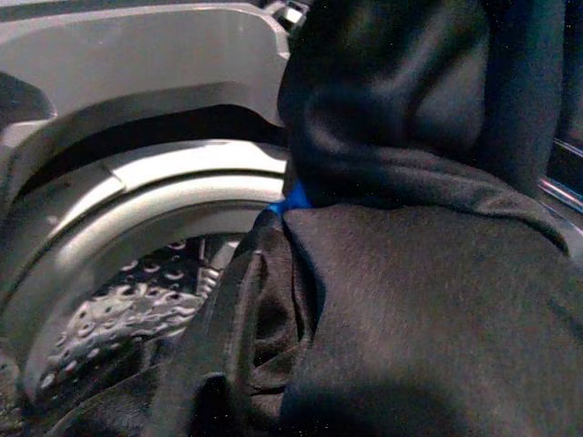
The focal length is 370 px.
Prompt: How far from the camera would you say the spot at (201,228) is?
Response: ~15 in

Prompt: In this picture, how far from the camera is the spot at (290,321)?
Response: ~3 in

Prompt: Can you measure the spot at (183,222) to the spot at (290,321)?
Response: ~12 in

